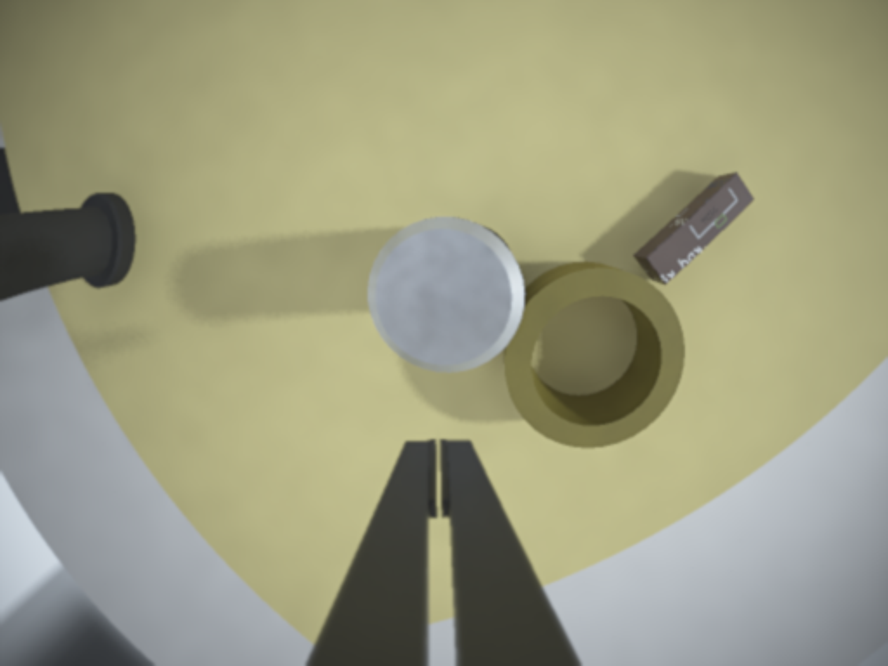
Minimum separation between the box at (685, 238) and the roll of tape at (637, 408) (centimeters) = 0.9
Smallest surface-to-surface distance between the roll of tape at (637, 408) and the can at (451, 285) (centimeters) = 1.0
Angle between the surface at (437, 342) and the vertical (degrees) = 90
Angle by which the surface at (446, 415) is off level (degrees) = 0
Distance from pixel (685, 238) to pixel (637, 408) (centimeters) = 10.5
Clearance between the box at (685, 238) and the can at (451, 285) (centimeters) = 7.9
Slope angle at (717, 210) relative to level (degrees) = 0
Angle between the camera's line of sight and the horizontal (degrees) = 74
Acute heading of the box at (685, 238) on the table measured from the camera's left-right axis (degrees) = 43
